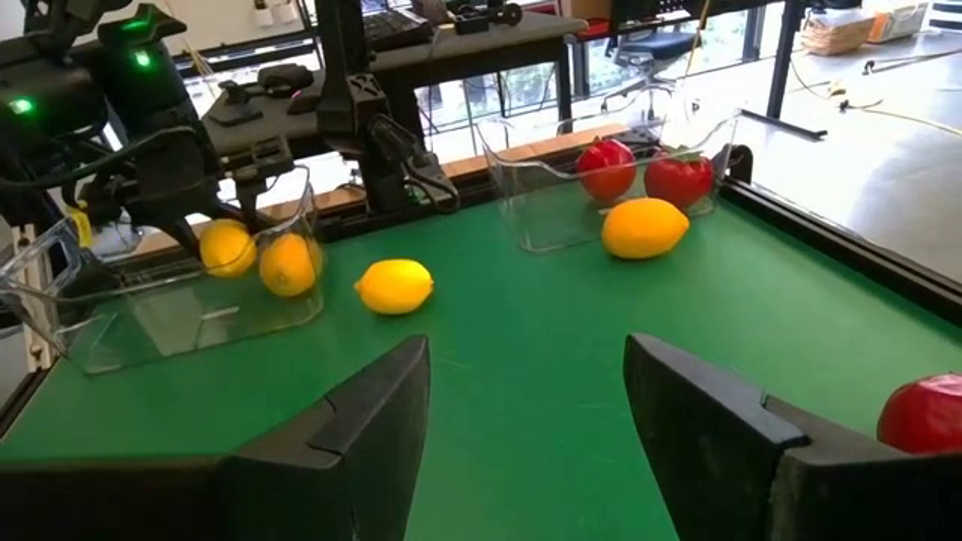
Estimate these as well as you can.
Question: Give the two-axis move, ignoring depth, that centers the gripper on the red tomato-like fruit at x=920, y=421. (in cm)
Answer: right: 20.1 cm / down: 9.8 cm

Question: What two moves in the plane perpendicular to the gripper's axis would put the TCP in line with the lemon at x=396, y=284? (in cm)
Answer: left: 9.7 cm / down: 11.0 cm

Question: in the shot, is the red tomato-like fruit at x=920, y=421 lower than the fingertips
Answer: yes

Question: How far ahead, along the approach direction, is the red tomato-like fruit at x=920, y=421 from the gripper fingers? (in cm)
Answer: 10.1 cm

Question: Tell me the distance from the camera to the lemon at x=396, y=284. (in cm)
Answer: 43.7 cm

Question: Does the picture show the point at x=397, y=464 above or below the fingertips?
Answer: below

